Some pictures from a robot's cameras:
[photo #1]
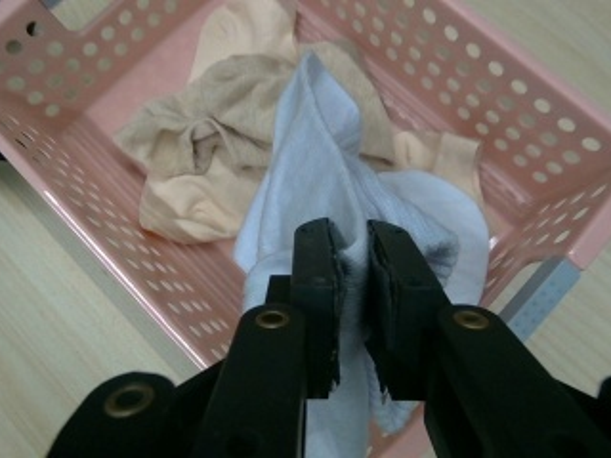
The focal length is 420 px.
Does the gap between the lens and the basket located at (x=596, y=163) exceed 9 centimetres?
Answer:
Yes
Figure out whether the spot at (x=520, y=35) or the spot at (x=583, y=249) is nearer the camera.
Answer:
The spot at (x=583, y=249)
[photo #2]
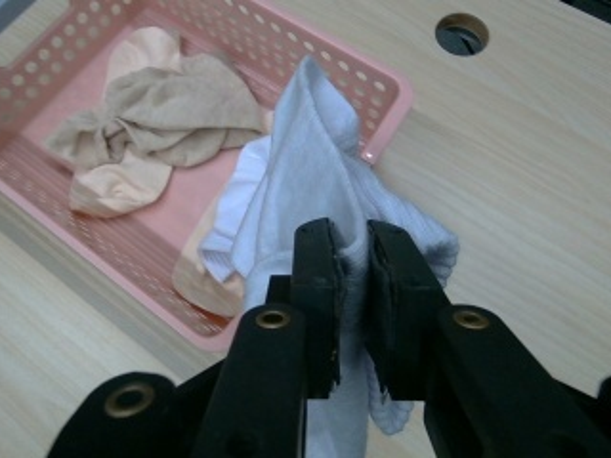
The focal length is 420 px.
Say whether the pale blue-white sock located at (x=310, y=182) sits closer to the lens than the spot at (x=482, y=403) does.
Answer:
No
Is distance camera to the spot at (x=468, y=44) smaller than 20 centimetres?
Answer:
No
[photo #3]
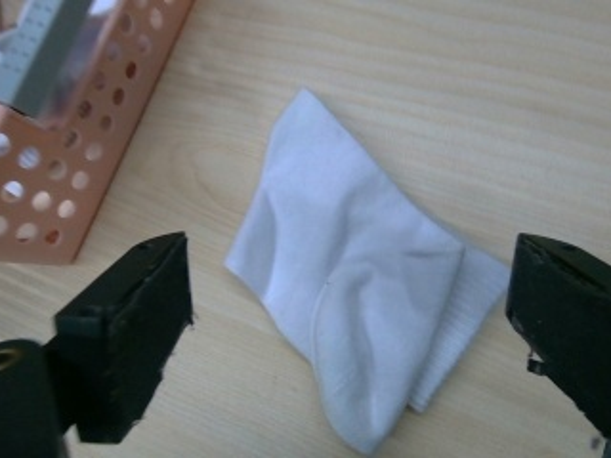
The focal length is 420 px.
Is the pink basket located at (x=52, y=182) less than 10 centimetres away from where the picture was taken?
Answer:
No
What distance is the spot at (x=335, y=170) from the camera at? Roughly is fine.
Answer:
18 centimetres
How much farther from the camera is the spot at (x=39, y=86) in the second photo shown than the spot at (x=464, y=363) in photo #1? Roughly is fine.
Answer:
29 centimetres
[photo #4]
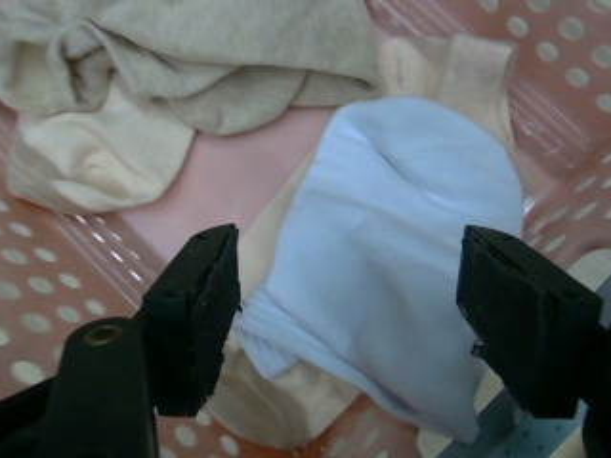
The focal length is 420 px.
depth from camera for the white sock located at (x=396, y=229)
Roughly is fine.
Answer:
14 centimetres
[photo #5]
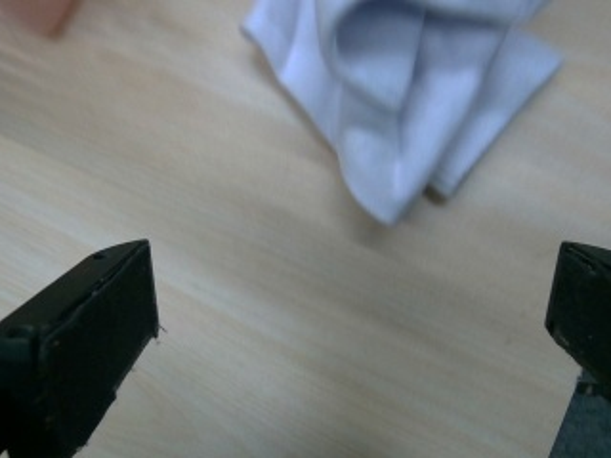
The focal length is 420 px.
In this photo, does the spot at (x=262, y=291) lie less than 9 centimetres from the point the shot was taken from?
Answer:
No
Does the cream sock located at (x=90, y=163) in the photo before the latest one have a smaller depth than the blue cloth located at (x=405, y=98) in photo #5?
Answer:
No
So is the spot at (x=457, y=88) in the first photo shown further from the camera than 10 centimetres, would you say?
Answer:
Yes
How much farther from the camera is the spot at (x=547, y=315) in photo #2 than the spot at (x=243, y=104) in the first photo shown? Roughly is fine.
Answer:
5 centimetres
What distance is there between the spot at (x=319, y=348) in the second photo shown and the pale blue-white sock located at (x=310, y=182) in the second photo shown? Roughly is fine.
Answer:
8 centimetres
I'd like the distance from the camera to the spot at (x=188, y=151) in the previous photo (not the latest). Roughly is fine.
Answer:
18 centimetres
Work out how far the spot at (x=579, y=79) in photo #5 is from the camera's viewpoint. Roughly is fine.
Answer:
17 centimetres
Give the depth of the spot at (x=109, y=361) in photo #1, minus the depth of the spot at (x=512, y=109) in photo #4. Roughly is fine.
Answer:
9 centimetres
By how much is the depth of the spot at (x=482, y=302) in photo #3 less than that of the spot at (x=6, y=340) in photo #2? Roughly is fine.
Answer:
15 centimetres
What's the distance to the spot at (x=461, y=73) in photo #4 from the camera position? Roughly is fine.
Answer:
16 centimetres
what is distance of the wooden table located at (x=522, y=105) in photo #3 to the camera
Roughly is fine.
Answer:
19 centimetres
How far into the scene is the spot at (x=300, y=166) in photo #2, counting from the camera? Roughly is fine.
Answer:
15 centimetres
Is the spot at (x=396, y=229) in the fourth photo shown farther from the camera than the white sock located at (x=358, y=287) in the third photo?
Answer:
No
